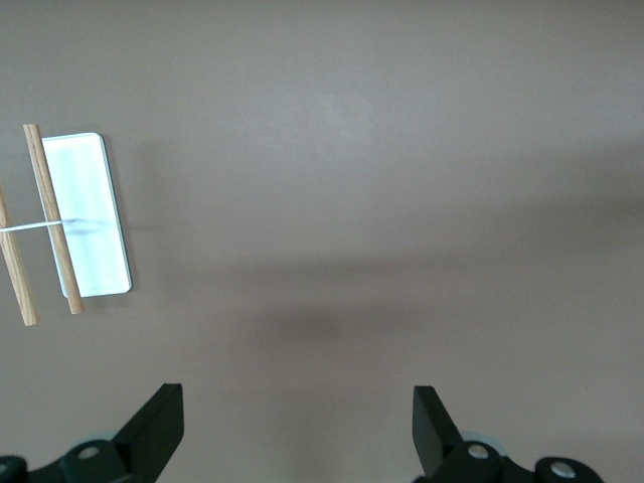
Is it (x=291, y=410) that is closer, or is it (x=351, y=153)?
(x=351, y=153)

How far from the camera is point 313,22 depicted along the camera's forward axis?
0.52m

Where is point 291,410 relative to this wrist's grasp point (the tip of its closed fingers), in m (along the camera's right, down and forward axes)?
(-0.045, 0.206, 0.470)

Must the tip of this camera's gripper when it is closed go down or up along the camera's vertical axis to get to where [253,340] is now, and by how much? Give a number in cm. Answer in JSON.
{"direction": "down", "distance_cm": 8.7}

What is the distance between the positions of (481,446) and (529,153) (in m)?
0.54

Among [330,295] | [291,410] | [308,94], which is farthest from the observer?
[291,410]

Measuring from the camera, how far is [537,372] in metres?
0.61

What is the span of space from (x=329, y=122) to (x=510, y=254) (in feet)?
1.08

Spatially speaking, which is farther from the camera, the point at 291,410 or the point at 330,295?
the point at 291,410

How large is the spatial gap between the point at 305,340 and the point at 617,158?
20.68 inches

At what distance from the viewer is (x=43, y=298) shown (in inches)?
23.97

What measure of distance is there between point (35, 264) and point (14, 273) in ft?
0.42

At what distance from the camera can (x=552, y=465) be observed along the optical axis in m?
0.10

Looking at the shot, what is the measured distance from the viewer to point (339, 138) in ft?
1.81

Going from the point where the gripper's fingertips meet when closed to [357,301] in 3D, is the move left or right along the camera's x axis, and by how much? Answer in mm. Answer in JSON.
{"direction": "right", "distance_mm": 60}

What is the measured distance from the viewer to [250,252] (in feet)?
1.92

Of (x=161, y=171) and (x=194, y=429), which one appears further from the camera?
(x=194, y=429)

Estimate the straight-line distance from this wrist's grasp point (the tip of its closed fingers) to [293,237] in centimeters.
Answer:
42.5

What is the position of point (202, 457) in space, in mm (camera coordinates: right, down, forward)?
(-207, 359, 656)

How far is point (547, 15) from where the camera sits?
514 millimetres

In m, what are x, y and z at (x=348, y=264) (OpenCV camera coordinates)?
(0.035, 0.027, 0.586)

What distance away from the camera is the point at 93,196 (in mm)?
566

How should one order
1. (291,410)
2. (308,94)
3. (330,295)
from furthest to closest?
(291,410) → (330,295) → (308,94)

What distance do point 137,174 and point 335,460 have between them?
0.56 m

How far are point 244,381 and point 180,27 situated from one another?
531mm

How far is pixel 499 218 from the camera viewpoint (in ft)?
1.86

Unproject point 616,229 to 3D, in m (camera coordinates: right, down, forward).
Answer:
(0.427, -0.023, 0.567)
